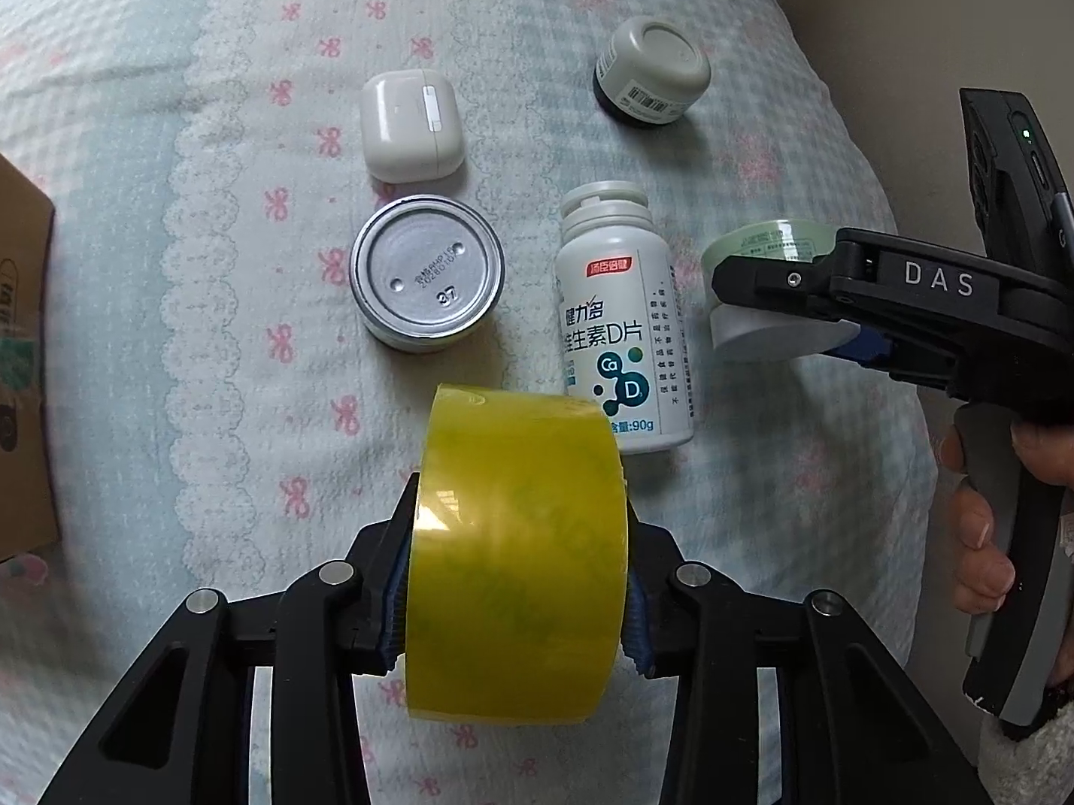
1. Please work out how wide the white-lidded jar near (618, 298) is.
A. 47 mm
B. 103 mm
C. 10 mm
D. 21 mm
A.
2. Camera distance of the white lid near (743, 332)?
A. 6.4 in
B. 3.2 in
A.
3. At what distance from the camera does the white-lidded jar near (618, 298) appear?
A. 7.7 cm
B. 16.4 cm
B.
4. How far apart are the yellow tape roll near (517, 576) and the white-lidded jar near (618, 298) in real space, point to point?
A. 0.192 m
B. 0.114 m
B.
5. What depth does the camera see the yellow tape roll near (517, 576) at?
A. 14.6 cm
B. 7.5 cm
B.
